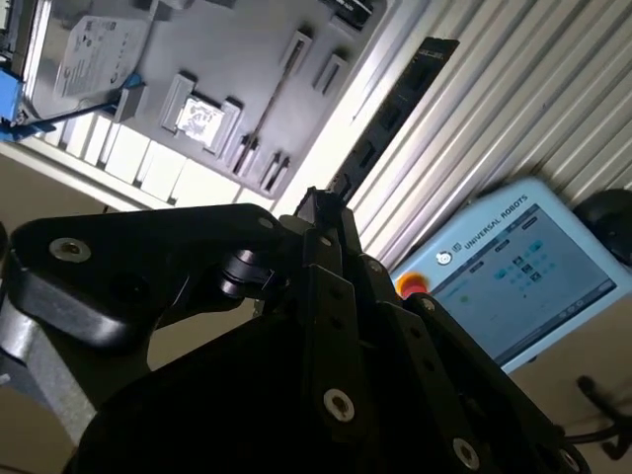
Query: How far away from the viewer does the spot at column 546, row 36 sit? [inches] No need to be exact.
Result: 14
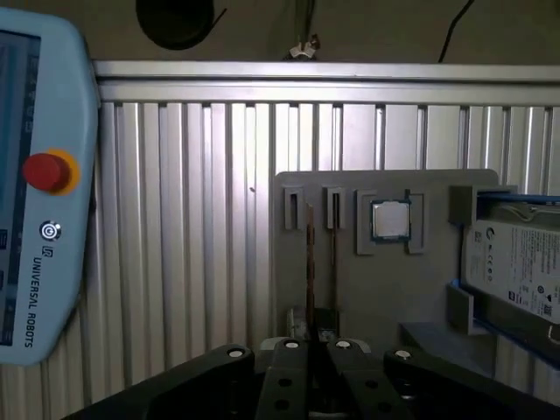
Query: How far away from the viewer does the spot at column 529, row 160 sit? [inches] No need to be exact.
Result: 13
